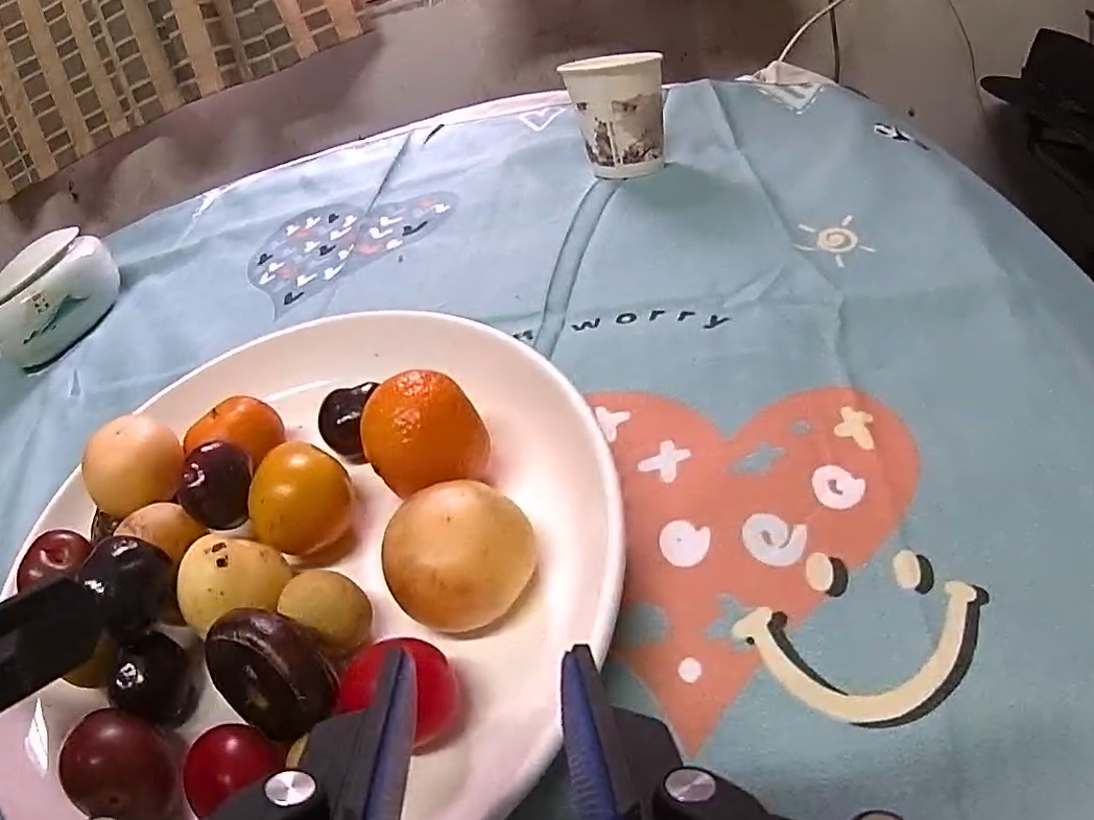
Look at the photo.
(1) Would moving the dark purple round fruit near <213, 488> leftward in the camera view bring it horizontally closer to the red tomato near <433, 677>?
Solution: no
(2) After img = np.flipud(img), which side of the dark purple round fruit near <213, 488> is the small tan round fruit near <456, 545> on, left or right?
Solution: right
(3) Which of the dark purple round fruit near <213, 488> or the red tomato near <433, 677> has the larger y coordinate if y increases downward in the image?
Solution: the red tomato
